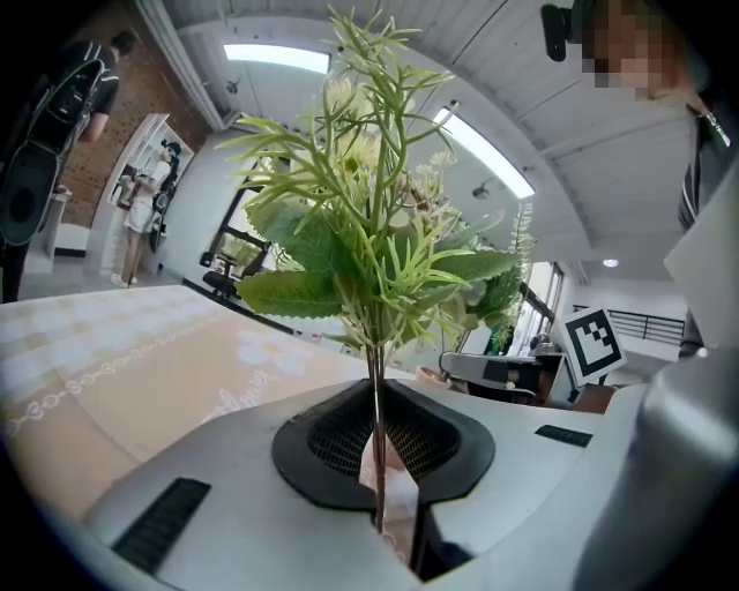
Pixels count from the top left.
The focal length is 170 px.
- sensor-to-surface at (224, 221) distance: 2.23 meters
- sensor-to-surface at (239, 306) distance: 1.99 meters
- sensor-to-surface at (223, 301) distance: 1.81 meters
- sensor-to-surface at (314, 341) distance: 2.15 meters
